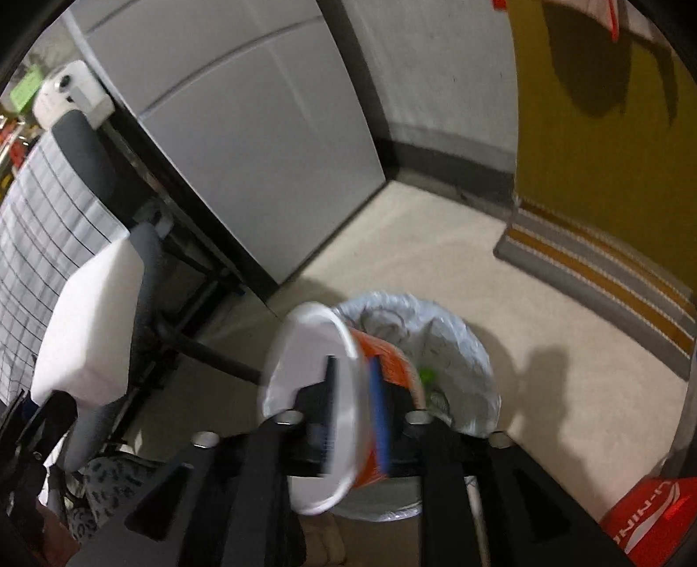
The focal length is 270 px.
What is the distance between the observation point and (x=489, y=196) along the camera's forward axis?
0.71m

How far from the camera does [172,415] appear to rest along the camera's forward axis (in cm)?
67.9

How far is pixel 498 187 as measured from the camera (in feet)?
2.17

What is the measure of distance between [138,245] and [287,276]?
1.669 feet

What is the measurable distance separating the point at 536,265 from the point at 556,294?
0.296ft

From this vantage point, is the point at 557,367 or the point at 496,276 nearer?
the point at 557,367

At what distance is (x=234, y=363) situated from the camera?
0.30 m

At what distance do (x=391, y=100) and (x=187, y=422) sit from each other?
1.15 m

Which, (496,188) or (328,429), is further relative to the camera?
(496,188)

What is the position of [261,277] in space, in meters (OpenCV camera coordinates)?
(-0.244, -0.018, 0.740)

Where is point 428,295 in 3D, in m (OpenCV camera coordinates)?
(0.190, 0.027, 0.627)

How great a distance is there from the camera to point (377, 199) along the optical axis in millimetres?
875

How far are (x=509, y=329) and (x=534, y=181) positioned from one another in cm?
36.3

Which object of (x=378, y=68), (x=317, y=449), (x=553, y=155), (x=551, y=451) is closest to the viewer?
(x=317, y=449)

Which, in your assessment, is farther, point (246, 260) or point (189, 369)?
point (189, 369)

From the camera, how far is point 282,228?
687 millimetres

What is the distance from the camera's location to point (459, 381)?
299 millimetres

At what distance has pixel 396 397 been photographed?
0.295ft

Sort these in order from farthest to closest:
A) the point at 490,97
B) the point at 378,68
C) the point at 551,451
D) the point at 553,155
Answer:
the point at 378,68
the point at 490,97
the point at 553,155
the point at 551,451

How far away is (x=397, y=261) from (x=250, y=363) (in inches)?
18.97

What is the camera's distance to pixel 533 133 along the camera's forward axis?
0.41 m

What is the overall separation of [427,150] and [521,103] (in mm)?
392

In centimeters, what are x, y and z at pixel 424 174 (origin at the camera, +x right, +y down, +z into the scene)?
(25.4, -36.9, 84.0)
